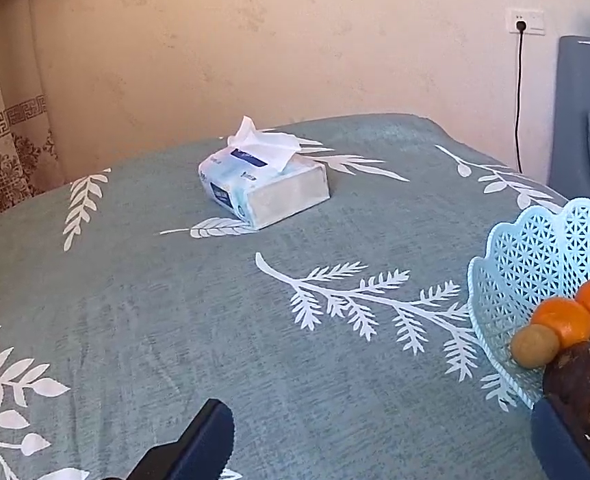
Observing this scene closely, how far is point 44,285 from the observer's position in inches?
15.19

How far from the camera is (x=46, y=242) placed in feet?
1.532

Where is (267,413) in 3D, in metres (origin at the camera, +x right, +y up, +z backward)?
(-0.018, -0.098, -0.227)

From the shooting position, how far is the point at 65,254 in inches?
17.04

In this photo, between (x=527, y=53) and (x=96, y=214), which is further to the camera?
(x=527, y=53)

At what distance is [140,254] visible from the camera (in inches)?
15.78

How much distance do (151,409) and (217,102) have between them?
1028 mm

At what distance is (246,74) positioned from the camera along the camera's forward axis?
3.675 ft

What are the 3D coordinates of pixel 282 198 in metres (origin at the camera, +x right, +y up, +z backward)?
(-0.013, 0.040, -0.409)

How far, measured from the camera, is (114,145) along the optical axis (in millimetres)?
1113

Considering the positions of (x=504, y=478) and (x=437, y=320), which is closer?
(x=504, y=478)

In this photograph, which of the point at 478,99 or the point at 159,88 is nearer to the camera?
the point at 159,88

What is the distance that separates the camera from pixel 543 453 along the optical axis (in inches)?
3.35

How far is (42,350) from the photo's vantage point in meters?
0.303

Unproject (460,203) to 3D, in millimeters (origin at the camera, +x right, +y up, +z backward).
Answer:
(163, 39, -398)

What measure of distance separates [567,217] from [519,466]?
0.186 metres

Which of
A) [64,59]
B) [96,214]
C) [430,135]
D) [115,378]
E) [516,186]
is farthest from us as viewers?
[64,59]

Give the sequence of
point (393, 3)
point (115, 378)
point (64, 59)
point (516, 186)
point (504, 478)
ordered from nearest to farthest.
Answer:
1. point (504, 478)
2. point (115, 378)
3. point (516, 186)
4. point (64, 59)
5. point (393, 3)

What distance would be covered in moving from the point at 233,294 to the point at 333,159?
0.871 feet

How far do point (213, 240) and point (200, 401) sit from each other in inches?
7.32

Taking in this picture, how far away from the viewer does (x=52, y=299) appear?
36.2cm

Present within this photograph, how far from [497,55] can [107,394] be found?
1465mm

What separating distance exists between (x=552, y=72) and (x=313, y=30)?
0.918 m
